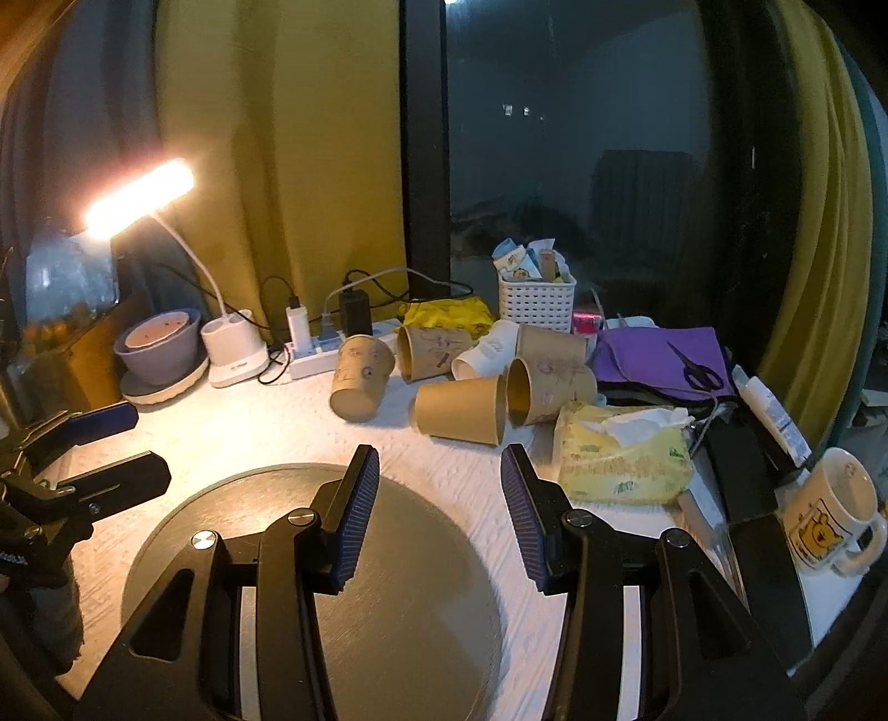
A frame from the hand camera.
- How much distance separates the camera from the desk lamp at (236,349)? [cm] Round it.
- 46 centimeters
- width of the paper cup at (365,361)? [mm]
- 58 millimeters
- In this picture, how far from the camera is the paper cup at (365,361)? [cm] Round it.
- 37 centimeters
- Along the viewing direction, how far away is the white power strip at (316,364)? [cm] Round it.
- 45 centimeters
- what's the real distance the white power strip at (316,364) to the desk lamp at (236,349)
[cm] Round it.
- 14 centimeters
